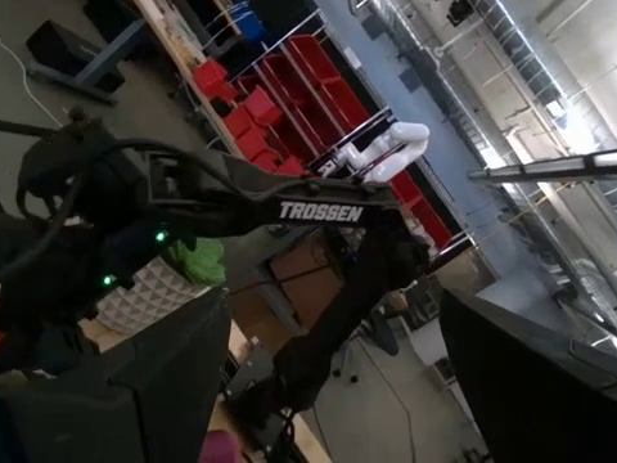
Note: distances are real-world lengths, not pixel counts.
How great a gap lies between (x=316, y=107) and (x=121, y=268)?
12.949 ft

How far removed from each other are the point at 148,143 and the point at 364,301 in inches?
13.57

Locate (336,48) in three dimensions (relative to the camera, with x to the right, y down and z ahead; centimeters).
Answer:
(28.3, -188.9, 430.5)

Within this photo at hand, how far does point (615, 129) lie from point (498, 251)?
1828mm

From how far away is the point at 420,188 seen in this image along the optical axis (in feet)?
14.704

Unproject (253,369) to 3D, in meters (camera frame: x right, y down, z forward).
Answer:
(-0.097, 0.245, 0.734)

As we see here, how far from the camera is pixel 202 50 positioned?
2594 mm

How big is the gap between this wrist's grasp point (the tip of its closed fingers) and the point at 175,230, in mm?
270

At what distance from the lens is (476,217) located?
4622 mm

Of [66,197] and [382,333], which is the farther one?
[382,333]

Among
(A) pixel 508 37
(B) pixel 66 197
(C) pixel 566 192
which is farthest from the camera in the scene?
(C) pixel 566 192

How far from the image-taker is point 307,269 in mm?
2523

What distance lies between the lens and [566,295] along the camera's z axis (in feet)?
15.525

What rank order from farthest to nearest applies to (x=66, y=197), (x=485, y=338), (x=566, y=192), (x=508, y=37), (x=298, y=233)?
(x=566, y=192), (x=508, y=37), (x=298, y=233), (x=66, y=197), (x=485, y=338)

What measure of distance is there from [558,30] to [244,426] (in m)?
3.687

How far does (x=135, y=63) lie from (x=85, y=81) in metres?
1.409

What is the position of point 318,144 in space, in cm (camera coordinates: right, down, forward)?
(9.1, -83.8, 403.9)

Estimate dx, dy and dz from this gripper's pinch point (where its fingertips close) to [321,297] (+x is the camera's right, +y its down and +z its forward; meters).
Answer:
(0.072, 0.381, 2.413)

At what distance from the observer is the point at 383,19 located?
448.9 cm

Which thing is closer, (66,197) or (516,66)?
(66,197)

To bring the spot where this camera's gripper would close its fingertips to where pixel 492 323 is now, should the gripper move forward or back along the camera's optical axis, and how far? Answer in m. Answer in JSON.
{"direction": "back", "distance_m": 0.026}

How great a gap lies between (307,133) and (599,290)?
349.7 centimetres

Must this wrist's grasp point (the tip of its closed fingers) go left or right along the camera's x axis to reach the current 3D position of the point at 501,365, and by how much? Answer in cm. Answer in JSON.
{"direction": "right", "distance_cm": 2.9}

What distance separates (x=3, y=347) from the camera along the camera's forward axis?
1.064 ft

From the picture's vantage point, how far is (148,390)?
60 millimetres

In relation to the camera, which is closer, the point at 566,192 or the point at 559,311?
the point at 566,192

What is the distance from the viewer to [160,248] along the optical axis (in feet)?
1.161
